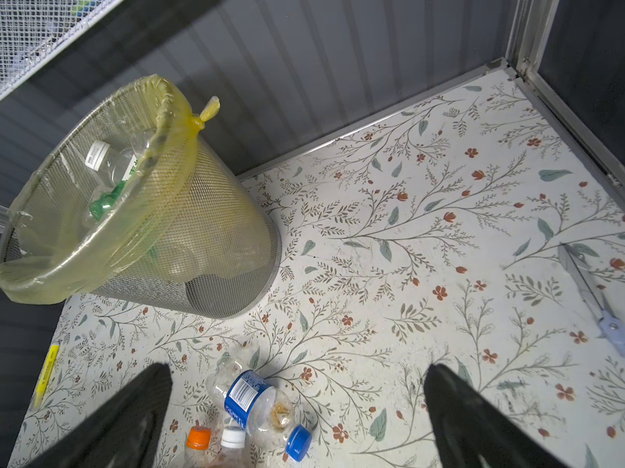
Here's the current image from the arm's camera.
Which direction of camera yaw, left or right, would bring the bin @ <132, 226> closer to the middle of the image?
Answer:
Left
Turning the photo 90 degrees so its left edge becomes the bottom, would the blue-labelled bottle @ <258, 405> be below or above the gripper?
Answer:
Below
